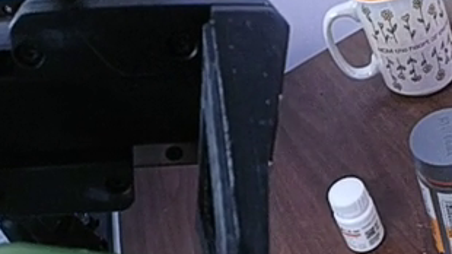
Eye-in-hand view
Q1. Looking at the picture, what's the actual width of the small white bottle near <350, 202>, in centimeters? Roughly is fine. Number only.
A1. 3

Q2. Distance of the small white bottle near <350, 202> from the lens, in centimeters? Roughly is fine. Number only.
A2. 35

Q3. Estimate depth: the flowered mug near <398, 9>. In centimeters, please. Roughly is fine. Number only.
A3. 39

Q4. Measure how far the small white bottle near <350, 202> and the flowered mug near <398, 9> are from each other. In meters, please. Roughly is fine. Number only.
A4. 0.19

